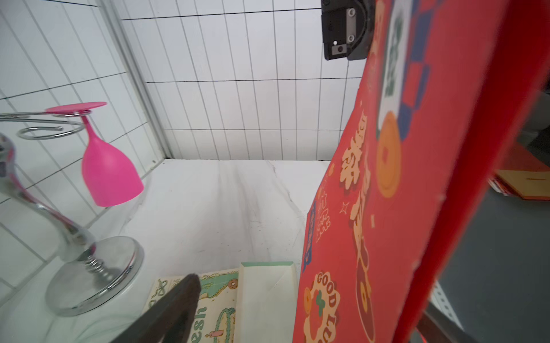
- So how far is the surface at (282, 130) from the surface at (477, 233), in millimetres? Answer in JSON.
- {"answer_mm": 591}
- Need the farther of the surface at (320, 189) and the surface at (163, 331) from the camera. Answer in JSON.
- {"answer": "surface at (320, 189)"}
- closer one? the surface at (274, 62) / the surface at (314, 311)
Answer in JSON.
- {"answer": "surface at (314, 311)"}
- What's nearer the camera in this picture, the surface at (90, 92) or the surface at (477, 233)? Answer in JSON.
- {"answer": "surface at (477, 233)"}
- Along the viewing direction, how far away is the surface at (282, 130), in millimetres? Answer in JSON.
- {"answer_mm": 716}
